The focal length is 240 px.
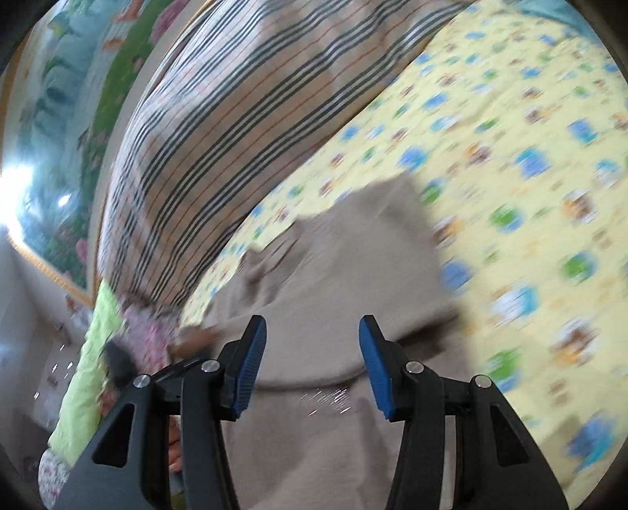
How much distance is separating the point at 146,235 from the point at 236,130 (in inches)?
13.73

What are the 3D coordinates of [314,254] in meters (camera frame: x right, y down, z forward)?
(0.004, -0.008, 0.328)

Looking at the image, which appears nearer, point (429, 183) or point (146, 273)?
point (429, 183)

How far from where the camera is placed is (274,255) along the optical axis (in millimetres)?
375

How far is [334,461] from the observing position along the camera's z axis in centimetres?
15.9

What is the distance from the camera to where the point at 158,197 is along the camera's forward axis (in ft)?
1.451

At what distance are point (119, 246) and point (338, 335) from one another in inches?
25.99

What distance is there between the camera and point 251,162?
17.31 inches

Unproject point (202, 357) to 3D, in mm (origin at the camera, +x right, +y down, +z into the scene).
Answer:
(-150, 134, 292)

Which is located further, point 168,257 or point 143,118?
point 168,257

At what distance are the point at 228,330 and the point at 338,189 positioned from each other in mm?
267

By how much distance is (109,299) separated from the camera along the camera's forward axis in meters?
0.682

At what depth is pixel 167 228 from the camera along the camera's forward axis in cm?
50.2

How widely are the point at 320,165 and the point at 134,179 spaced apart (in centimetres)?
40.8

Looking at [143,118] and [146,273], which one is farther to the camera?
[146,273]

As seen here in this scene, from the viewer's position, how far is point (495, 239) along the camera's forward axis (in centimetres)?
15.0

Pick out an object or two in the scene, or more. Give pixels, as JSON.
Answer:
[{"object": "yellow sheet", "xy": [529, 156]}]

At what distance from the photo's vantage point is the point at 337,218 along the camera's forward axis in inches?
12.61
